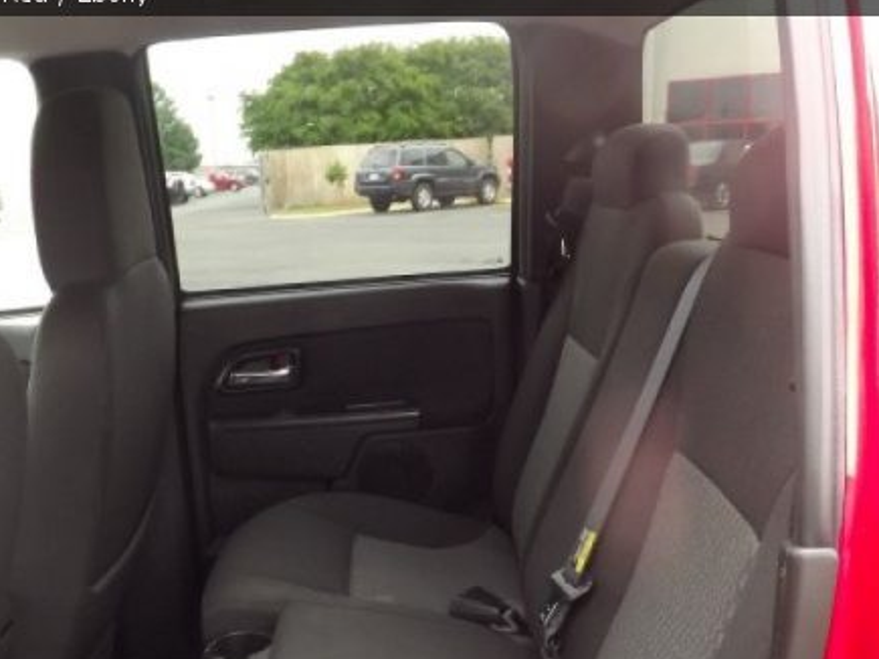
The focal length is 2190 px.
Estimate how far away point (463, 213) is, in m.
3.359
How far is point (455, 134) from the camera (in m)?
3.308
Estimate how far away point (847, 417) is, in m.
1.535
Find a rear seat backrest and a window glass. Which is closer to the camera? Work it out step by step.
Rear seat backrest: pixel (694, 583), depth ≈ 201.5 cm
Window glass: pixel (336, 152), depth ≈ 332.1 cm
Comparison: 201.5 < 332.1
Answer: rear seat backrest
